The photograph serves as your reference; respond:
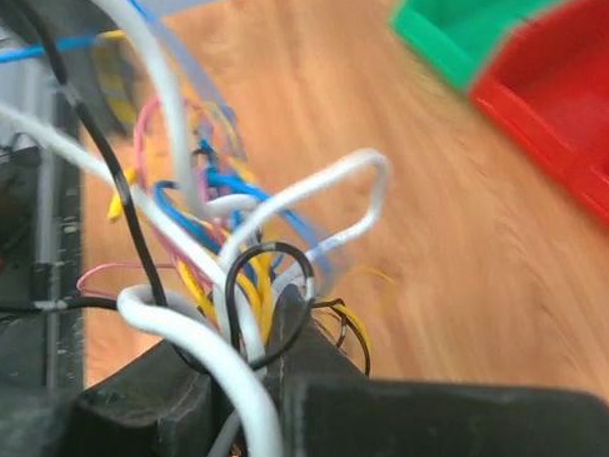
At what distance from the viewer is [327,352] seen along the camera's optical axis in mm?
94

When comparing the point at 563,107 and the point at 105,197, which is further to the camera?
the point at 105,197

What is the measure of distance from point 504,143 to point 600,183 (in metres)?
0.102

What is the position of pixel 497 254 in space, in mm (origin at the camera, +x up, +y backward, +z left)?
(-22, -449, -157)

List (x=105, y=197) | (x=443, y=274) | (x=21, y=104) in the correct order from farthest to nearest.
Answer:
(x=21, y=104)
(x=105, y=197)
(x=443, y=274)

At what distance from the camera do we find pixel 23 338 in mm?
471

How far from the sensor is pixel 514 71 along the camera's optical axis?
0.488 m

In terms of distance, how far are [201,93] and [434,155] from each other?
0.825 ft

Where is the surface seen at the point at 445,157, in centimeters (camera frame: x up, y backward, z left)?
(6.5, -50.1, -12.9)

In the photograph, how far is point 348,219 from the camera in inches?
19.11

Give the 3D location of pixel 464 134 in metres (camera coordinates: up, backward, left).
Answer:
(0.087, -0.510, -0.148)

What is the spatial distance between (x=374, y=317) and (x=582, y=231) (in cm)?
18.2

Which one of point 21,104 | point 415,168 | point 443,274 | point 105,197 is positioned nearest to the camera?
point 443,274

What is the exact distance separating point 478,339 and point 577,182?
14.6cm

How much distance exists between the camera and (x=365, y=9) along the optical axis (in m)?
0.610

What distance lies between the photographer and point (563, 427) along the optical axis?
3.3 cm

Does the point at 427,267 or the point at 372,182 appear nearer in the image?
the point at 427,267

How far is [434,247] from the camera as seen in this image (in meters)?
0.460

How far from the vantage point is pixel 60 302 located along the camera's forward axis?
1.571ft

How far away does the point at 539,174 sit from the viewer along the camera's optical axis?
0.478 metres

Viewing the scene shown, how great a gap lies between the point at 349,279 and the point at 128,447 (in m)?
0.417

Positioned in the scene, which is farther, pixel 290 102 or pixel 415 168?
pixel 290 102

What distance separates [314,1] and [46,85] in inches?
13.17
